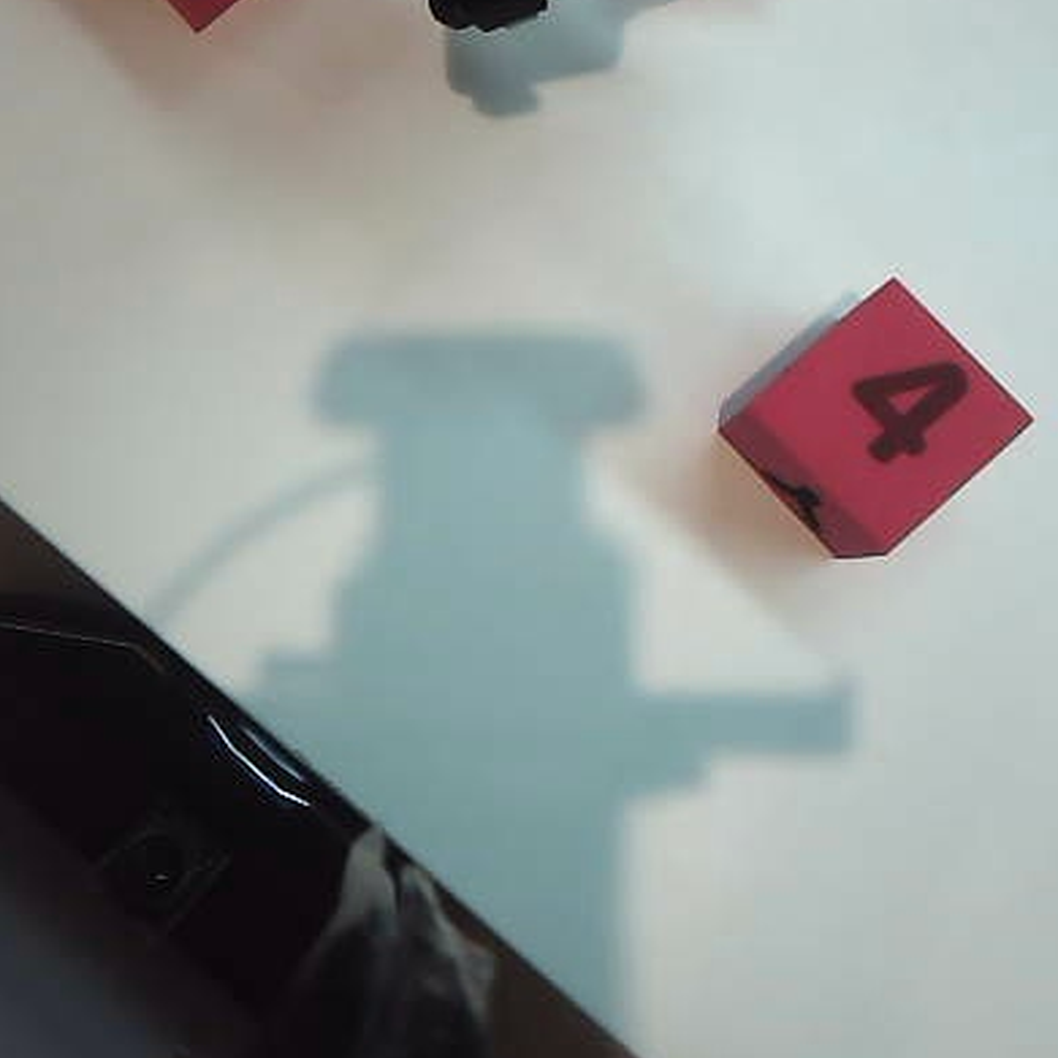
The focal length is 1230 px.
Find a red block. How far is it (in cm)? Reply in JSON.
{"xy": [888, 416], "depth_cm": 30.8}
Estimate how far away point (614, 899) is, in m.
0.343
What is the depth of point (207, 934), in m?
0.949
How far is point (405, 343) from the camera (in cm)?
36.2
